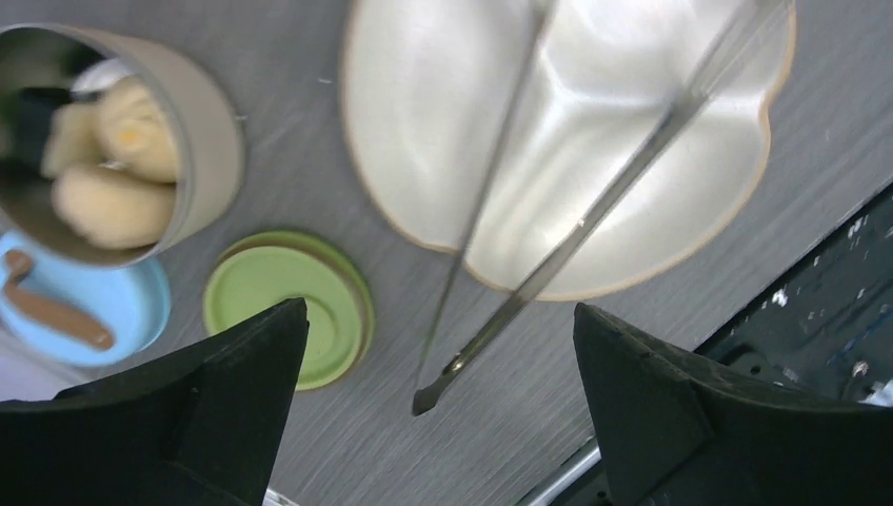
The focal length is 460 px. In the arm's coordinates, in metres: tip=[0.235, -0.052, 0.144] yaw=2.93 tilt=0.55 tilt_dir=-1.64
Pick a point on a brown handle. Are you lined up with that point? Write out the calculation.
Brown handle: pixel (54, 313)
Spot straight below the gripper: (457, 228)
Error right in the picture ≈ -0.257 m
Error up in the picture ≈ -0.062 m
Picture right, in the arm's axes = (cos(yaw), sin(yaw)) = (cos(2.93), sin(2.93)) = (-0.978, 0.210)
Picture up, in the arm's axes = (-sin(yaw), cos(yaw)) = (-0.210, -0.978)
Move = error right * picture right + error up * picture up = -0.257 * (-0.978, 0.210) + (-0.062) * (-0.210, -0.978) = (0.264, 0.007) m
Goal = tip + move = (0.235, -0.052) + (0.264, 0.007) = (0.499, -0.045) m
Length of the move = sqrt(0.264^2 + 0.007^2) = 0.264 m
Lined up (within 0.02 m)? 0.264 >= 0.02, so no
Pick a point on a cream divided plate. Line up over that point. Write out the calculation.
Cream divided plate: pixel (432, 50)
Spot straight below the gripper: (457, 228)
Error right in the picture ≈ -0.013 m
Error up in the picture ≈ 0.089 m
Picture right, in the arm's axes = (cos(yaw), sin(yaw)) = (cos(2.93), sin(2.93)) = (-0.978, 0.210)
Picture up, in the arm's axes = (-sin(yaw), cos(yaw)) = (-0.210, -0.978)
Move = error right * picture right + error up * picture up = -0.013 * (-0.978, 0.210) + 0.089 * (-0.210, -0.978) = (-0.006, -0.090) m
Goal = tip + move = (0.235, -0.052) + (-0.006, -0.090) = (0.229, -0.142) m
Length of the move = sqrt((-0.006)^2 + (-0.090)^2) = 0.090 m
Lined up before moving (within 0.02 m)? 0.090 >= 0.02, so no
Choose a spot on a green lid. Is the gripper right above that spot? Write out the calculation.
Green lid: pixel (268, 274)
Spot straight below the gripper: (457, 228)
Error right in the picture ≈ -0.122 m
Error up in the picture ≈ -0.040 m
Picture right, in the arm's axes = (cos(yaw), sin(yaw)) = (cos(2.93), sin(2.93)) = (-0.978, 0.210)
Picture up, in the arm's axes = (-sin(yaw), cos(yaw)) = (-0.210, -0.978)
Move = error right * picture right + error up * picture up = -0.122 * (-0.978, 0.210) + (-0.040) * (-0.210, -0.978) = (0.128, 0.014) m
Goal = tip + move = (0.235, -0.052) + (0.128, 0.014) = (0.363, -0.038) m
Length of the move = sqrt(0.128^2 + 0.014^2) = 0.129 m
Lined up (within 0.02 m)? 0.129 >= 0.02, so no
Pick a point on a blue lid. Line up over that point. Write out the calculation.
Blue lid: pixel (122, 295)
Spot straight below the gripper: (457, 228)
Error right in the picture ≈ -0.217 m
Error up in the picture ≈ -0.053 m
Picture right, in the arm's axes = (cos(yaw), sin(yaw)) = (cos(2.93), sin(2.93)) = (-0.978, 0.210)
Picture up, in the arm's axes = (-sin(yaw), cos(yaw)) = (-0.210, -0.978)
Move = error right * picture right + error up * picture up = -0.217 * (-0.978, 0.210) + (-0.053) * (-0.210, -0.978) = (0.223, 0.006) m
Goal = tip + move = (0.235, -0.052) + (0.223, 0.006) = (0.458, -0.046) m
Length of the move = sqrt(0.223^2 + 0.006^2) = 0.223 m
Lined up before moving (within 0.02 m)? 0.223 >= 0.02, so no
